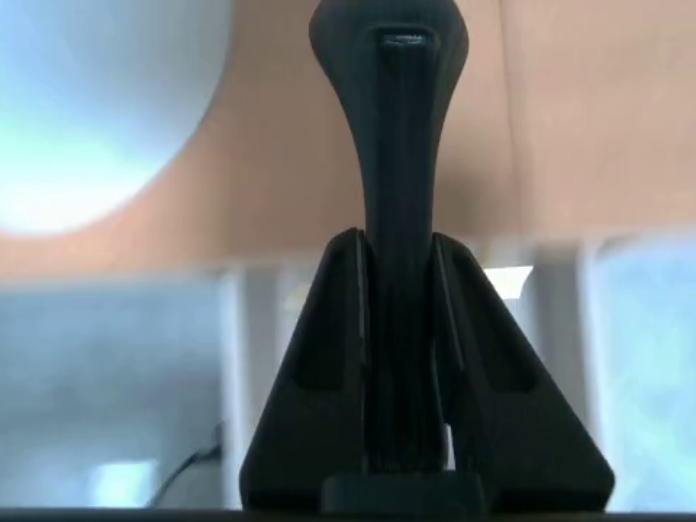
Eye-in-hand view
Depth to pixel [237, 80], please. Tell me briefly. Maybe 19.4 cm.
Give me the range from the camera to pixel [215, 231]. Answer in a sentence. The camera is 19.9 cm from pixel [215, 231].
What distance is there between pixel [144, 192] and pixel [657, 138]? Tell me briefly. Straight line: 20.6 cm.
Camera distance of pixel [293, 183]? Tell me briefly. 19.6 cm from the camera.
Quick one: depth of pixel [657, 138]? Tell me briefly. Looks like 17.6 cm.
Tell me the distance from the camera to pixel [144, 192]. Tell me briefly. 20.2 cm.
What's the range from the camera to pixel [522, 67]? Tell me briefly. 18.8 cm or so.
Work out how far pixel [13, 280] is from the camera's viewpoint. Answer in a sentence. Pixel [13, 280] sits about 21.5 cm away.
